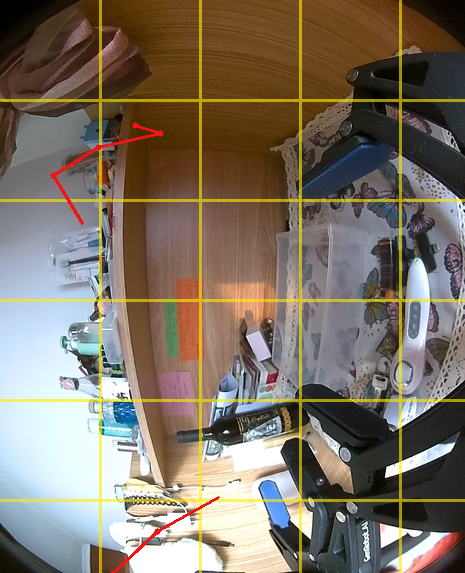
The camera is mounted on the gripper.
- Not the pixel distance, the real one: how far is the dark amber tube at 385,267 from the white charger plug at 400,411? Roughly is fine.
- Roughly 0.18 meters in a straight line.
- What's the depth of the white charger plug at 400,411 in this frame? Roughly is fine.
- Approximately 0.17 meters.
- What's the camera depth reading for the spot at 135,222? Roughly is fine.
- 0.33 meters, roughly.
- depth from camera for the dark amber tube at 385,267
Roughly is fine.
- 0.23 meters, roughly.
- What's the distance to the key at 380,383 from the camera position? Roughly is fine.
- The depth is 0.24 meters.
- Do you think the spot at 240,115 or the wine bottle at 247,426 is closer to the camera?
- The spot at 240,115 is closer to the camera.
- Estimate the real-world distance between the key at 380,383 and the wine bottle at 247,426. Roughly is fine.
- 0.27 meters
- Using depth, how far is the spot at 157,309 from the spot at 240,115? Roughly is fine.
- Around 0.43 meters.
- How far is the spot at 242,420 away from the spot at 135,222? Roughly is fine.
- Roughly 0.42 meters.
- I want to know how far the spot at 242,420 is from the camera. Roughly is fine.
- It's about 0.39 meters away.
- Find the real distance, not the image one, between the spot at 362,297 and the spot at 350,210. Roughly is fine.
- That's roughly 0.13 meters.
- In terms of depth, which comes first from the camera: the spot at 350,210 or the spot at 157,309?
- Closer: the spot at 350,210
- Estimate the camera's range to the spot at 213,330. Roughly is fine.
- Around 0.52 meters.
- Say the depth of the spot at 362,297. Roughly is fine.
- 0.29 meters from the camera.
